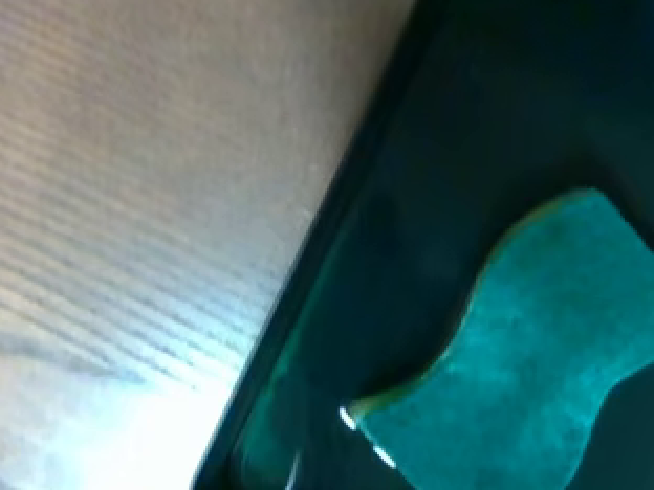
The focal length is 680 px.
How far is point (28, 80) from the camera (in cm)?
23.9
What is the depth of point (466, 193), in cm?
24.9
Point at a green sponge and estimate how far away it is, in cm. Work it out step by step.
Location: (581, 313)
Edges: (413, 485), (647, 247)
Size in pixels = sqrt((647 - 413)**2 + (485 - 247)**2) = 334 px
Real size ~ 11.5 cm
Depth = focal length * real size / size in pixels = 680 * 11.5 / 334 = 23.4 cm
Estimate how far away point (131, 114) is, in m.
0.242
